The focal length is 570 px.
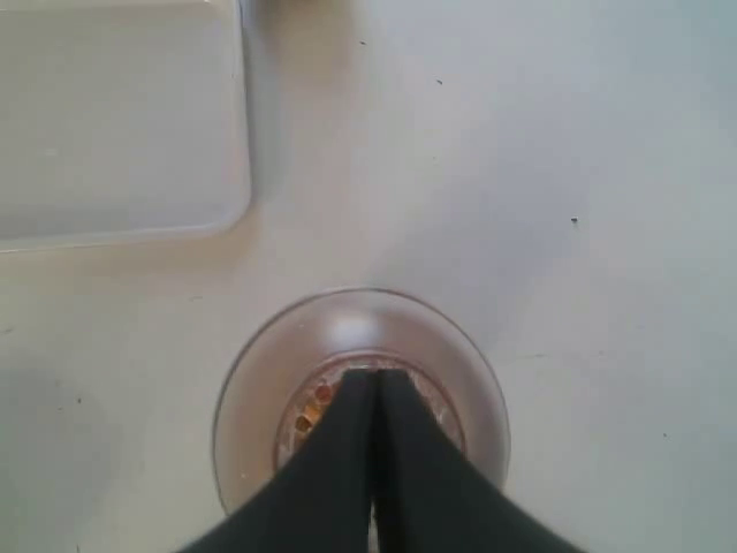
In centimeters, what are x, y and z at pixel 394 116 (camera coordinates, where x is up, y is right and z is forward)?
(8.3, 1.7, 35.0)

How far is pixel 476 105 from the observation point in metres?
0.354

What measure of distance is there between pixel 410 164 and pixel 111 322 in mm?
193

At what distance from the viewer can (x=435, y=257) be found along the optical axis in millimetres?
330

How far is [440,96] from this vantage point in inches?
13.96

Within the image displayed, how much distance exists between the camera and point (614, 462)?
0.306 metres

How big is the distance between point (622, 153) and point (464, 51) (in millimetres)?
117

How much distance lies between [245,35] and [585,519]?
1.111 feet

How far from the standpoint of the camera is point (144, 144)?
33.6 centimetres

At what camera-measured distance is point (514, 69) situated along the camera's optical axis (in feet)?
1.184

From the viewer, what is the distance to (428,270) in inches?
12.90

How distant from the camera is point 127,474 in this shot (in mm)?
298

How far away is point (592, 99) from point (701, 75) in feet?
0.244

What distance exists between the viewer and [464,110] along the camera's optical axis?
1.157 feet

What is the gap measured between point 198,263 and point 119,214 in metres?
0.054

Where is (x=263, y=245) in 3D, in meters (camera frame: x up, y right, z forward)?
(0.003, -0.060, 0.327)

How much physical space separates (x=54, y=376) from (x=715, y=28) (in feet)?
1.489

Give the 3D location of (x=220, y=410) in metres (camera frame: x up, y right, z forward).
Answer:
(-0.086, -0.078, 0.305)
